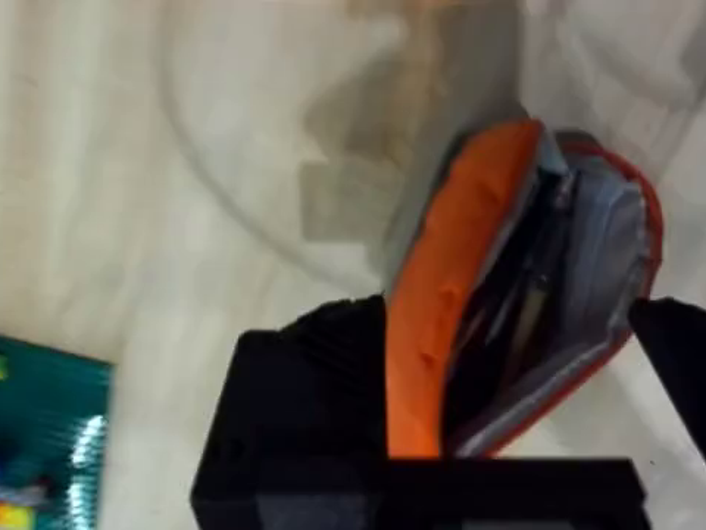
The pens seen at (525, 326) is at a depth of 30.0 centimetres.
Of the two, the bag seen at (450, 296) and pixel (315, 133), the farther is pixel (315, 133).
The distance from the pens seen at (525, 326) to pixel (572, 90) is 13.2 centimetres.
Pixel (136, 41) appears at a camera distance of 29.6 centimetres.
Measured from the camera, the closer of pixel (2, 255) and pixel (572, 90) is pixel (572, 90).
From pixel (90, 281) to pixel (136, 41) it is 14.8 centimetres.
In camera coordinates, pixel (90, 281) has a depth of 34.7 centimetres.
Relative to the camera, pixel (113, 278) sits at a depth of 34.5 centimetres.
